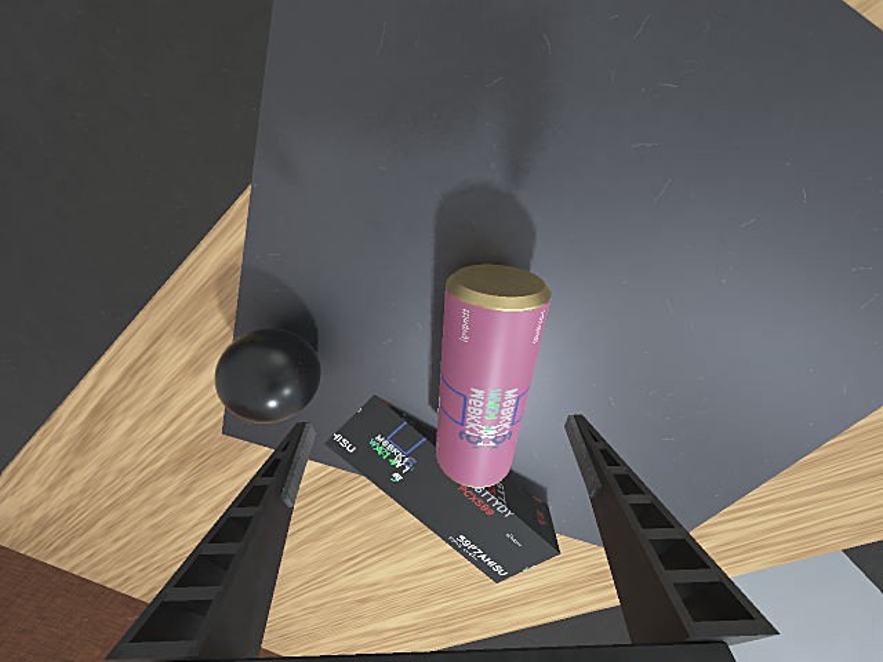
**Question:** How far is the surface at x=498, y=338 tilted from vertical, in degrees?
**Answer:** 89

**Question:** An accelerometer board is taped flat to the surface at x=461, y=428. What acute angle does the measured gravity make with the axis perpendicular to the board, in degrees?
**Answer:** 29

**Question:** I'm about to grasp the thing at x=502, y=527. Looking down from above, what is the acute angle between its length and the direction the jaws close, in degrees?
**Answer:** 42

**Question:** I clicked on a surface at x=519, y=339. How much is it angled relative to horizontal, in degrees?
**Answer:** 21

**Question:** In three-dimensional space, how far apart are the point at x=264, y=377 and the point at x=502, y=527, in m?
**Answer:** 0.22

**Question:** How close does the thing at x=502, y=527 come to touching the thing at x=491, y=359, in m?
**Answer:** 0.01

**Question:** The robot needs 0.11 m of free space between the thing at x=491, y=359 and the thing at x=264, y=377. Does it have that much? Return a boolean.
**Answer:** False

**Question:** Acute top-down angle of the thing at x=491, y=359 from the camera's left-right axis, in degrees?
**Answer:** 87

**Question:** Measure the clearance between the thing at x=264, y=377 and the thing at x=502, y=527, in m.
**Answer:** 0.04

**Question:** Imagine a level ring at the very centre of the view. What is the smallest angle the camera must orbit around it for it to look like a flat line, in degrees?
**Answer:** 60

